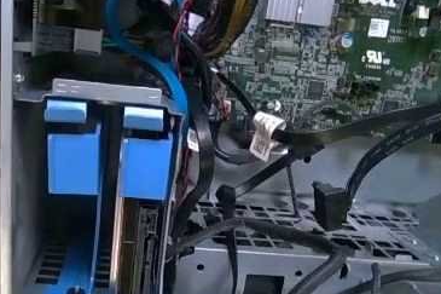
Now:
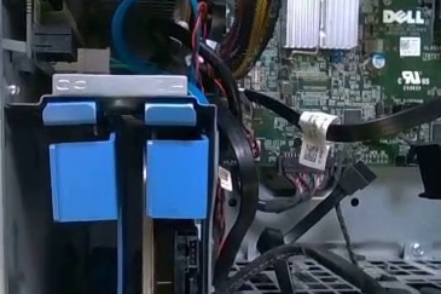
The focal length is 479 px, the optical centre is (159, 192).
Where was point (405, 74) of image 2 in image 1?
[369, 53]
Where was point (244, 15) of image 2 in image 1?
[224, 6]
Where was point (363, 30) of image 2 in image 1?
[338, 9]
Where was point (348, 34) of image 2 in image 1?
[323, 12]
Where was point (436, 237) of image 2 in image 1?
[371, 195]
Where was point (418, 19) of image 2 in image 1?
[391, 3]
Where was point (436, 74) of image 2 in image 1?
[397, 56]
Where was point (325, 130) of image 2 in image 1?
[271, 132]
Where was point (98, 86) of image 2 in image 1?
[89, 91]
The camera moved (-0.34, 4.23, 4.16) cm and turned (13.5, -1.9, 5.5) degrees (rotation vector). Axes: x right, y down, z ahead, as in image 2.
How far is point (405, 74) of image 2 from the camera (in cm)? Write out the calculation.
Match in image 1: (369, 53)
Lens distortion: small
Corrected for the turn = (369, 53) rotated by (-13.5, 1.9, -5.5) degrees = (370, 149)
Parallax in y = 149 − 74 = 75 px
Pixels from centre = 149 − 192 = -43 px
Depth = (focal length × move down − pixels from centre × move ahead) ÷ parallax = (479 × 4.23 − (-43) × 4.16) ÷ 75 = (2026.17 − (-178.88)) ÷ 75 = 2205.05 ÷ 75 = 29.4 cm
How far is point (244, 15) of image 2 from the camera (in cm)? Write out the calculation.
Match in image 1: (224, 6)
Lens distortion: small
Corrected for the turn = (224, 6) rotated by (-13.5, 1.9, -5.5) degrees = (224, 121)
Parallax in y = 121 − 15 = 106 px
Pixels from centre = 121 − 192 = -71 px
Depth = (focal length × move down − pixels from centre × move ahead) ÷ parallax = (479 × 4.23 − (-71) × 4.16) ÷ 106 = (2026.17 − (-295.36)) ÷ 106 = 2321.53 ÷ 106 = 21.9 cm
